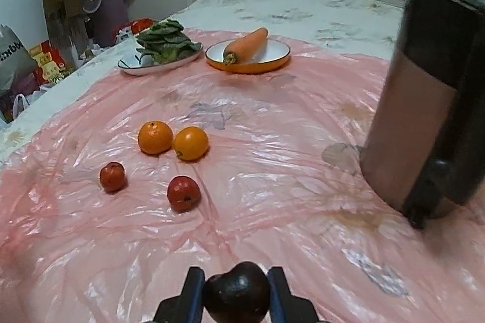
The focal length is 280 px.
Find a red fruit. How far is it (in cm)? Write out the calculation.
Pixel: (185, 196)
Endpoints: (177, 177), (190, 209)
Span in the image = √((190 - 177)² + (209 - 177)²) = 35 px
True span ≈ 3.5 cm
Depth = focal length × true span / span in the image = 280 × 3.5 / 35 = 28.0 cm
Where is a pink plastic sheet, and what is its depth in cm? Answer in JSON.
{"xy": [80, 263], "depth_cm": 23.2}
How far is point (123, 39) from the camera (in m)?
1.664
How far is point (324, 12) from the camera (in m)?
0.840
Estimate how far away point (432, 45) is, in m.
0.158
